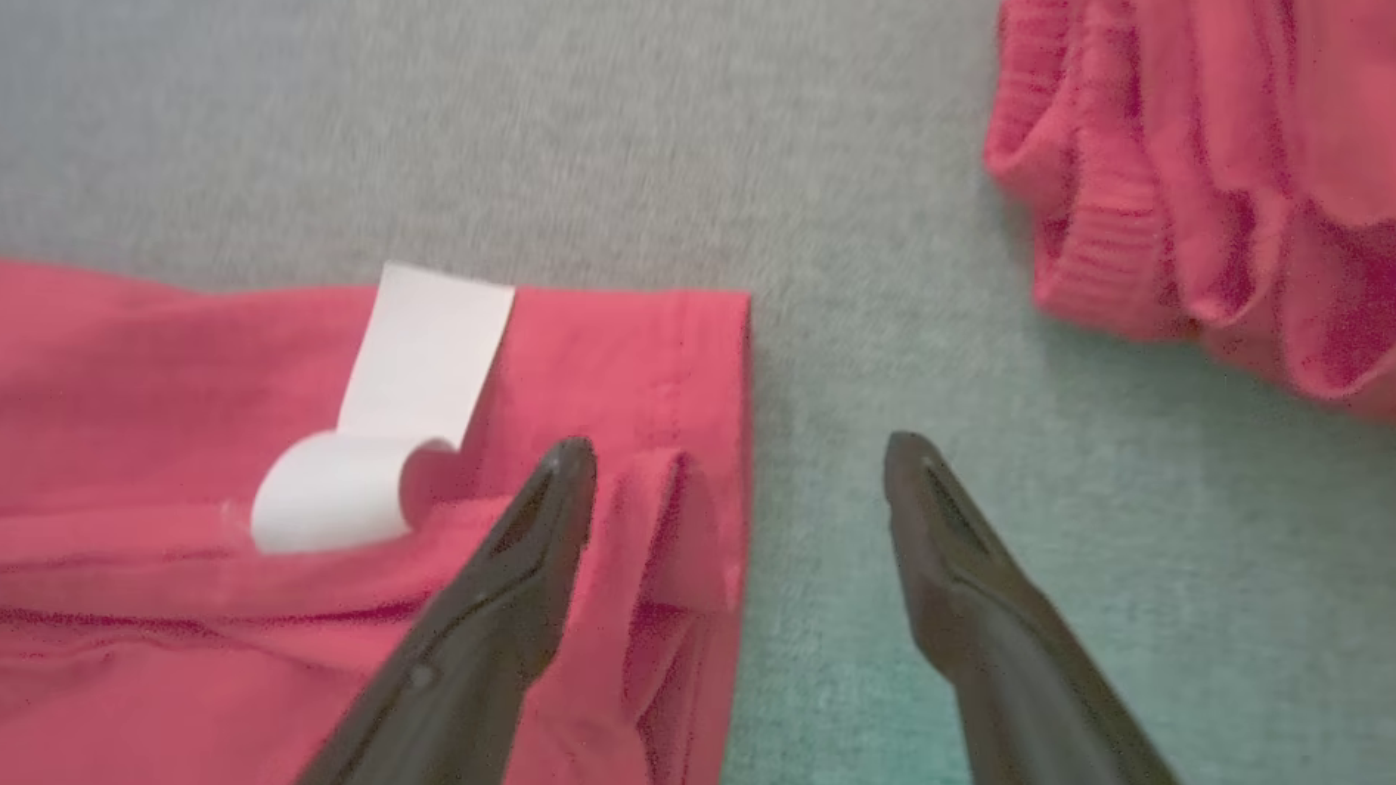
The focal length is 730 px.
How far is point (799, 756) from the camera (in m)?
0.128
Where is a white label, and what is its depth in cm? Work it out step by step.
Location: (403, 400)
Edge pixels: (310, 552), (466, 279)
Size in pixels = √((466 - 310)² + (552 - 279)²) = 314 px
Physical size ≈ 5.6 cm
Depth = focal length · physical size / size in pixels = 730 · 5.6 / 314 = 13.0 cm
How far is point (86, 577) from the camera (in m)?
0.123
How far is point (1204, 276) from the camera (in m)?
0.119
